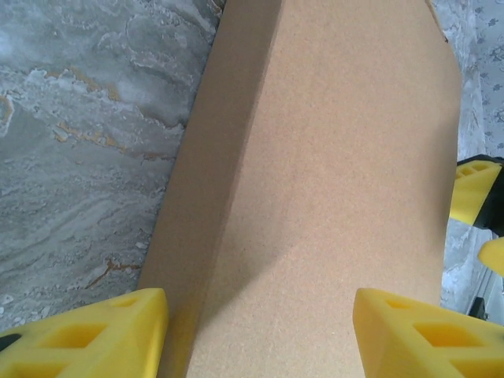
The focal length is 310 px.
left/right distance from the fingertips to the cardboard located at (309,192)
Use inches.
Right by 0.7 inches

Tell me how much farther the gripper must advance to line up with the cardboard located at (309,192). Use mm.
40 millimetres

